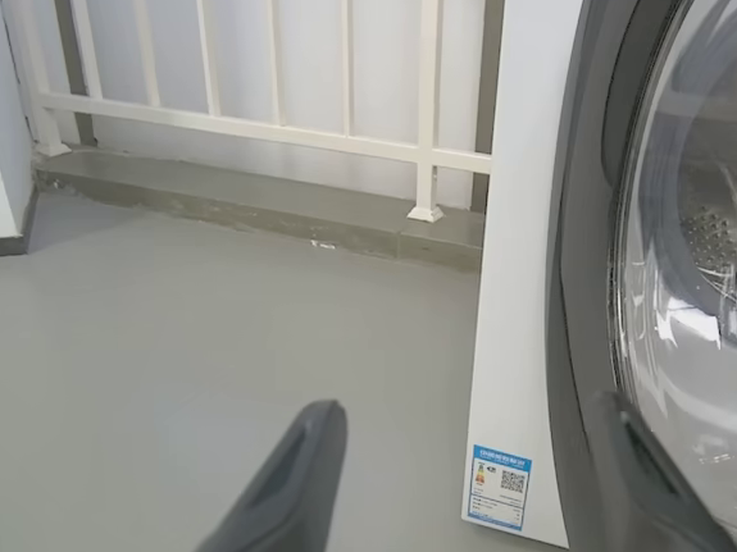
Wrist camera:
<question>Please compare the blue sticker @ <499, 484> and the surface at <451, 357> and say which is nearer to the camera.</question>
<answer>the blue sticker @ <499, 484></answer>
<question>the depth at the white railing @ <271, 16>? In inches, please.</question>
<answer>54.9 in</answer>
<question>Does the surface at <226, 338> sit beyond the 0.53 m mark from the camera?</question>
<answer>yes</answer>
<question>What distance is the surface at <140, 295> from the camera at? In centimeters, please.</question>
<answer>127.9 cm</answer>
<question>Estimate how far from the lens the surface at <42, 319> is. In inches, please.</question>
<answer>47.1 in</answer>
